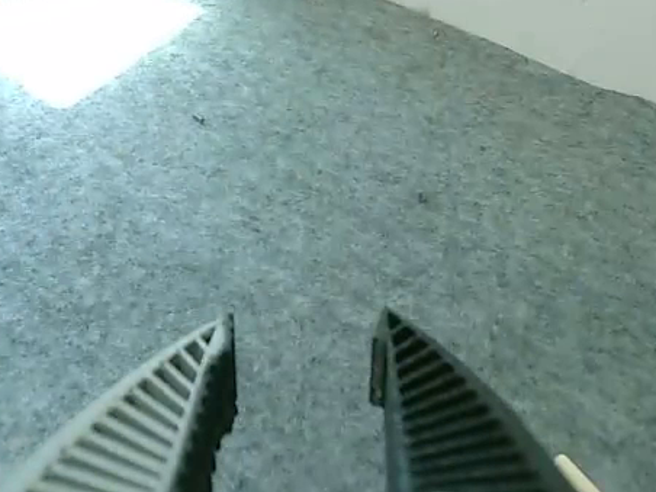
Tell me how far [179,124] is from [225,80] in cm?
4.1

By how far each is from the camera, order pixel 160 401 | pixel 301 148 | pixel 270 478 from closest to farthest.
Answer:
pixel 160 401 < pixel 270 478 < pixel 301 148

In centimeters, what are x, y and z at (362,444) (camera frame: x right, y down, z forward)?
(1.1, 6.3, 21.5)

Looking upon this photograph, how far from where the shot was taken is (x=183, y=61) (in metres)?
0.321

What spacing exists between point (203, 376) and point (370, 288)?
0.150 metres

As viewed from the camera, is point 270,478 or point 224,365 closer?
point 224,365

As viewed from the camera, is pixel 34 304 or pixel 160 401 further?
pixel 34 304

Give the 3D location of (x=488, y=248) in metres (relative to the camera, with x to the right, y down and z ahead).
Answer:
(0.066, 0.001, 0.277)

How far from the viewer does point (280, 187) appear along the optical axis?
0.908 ft

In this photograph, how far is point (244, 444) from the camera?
0.207 metres

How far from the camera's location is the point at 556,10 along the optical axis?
0.423m

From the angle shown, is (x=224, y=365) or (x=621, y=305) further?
(x=621, y=305)

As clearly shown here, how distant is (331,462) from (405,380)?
0.369ft

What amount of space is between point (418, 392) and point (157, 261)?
15.6 centimetres

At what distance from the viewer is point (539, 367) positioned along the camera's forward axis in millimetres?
249

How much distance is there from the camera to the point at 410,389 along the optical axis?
0.348 feet

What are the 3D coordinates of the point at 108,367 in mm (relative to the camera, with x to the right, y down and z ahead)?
(-71, 39, 212)

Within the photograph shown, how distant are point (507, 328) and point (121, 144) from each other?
17.4 centimetres

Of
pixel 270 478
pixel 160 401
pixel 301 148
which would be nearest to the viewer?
pixel 160 401

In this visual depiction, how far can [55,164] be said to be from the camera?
10.28 inches

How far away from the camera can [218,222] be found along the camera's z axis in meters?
0.257

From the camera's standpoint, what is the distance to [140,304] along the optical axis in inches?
8.93

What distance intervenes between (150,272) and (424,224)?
0.115m
